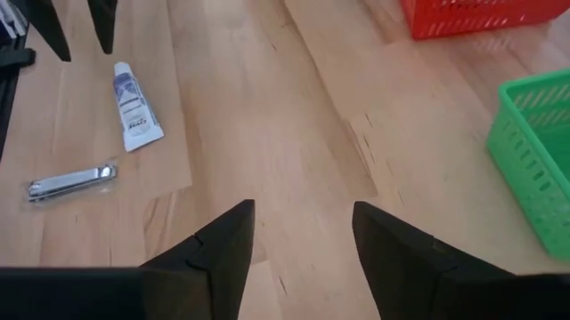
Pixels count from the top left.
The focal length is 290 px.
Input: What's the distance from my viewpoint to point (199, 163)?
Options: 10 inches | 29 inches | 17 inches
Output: 10 inches
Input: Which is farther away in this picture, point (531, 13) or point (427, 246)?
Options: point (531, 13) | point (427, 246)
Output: point (531, 13)
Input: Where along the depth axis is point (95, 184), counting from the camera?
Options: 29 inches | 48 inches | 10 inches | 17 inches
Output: 10 inches
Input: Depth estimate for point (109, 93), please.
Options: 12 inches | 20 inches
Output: 12 inches
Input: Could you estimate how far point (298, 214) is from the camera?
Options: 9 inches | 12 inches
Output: 9 inches
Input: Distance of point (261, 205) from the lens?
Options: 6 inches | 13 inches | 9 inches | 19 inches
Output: 9 inches
